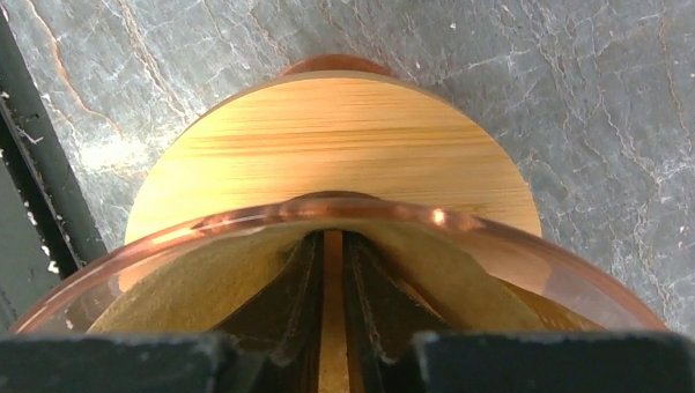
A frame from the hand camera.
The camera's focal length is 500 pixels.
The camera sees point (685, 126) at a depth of 0.279 m.
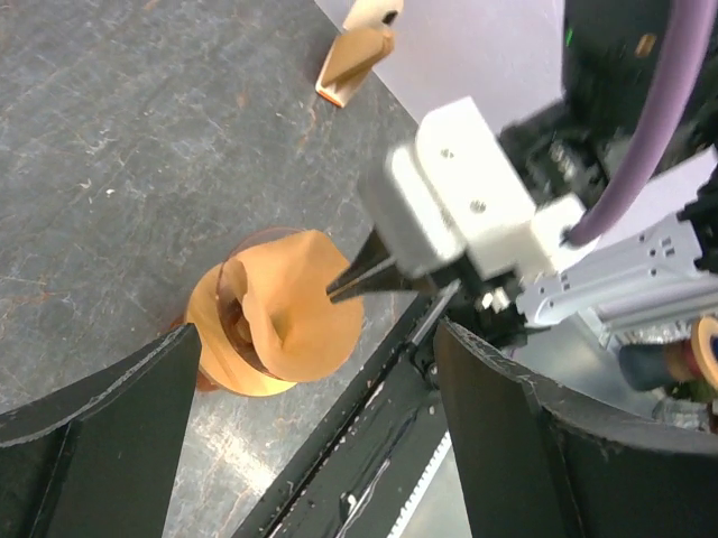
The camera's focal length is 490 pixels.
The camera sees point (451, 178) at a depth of 0.158 m.
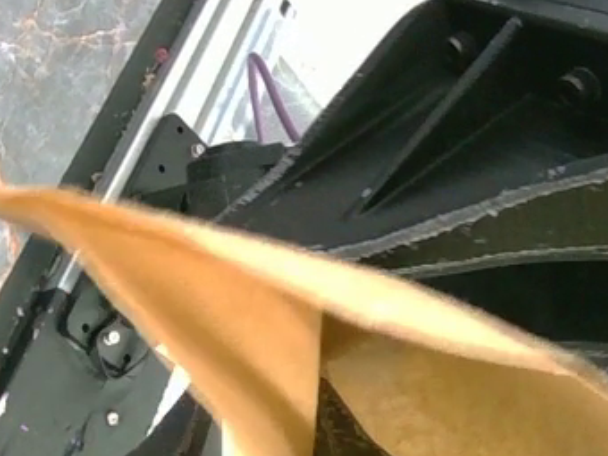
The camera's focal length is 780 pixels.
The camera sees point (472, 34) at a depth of 0.159 m.
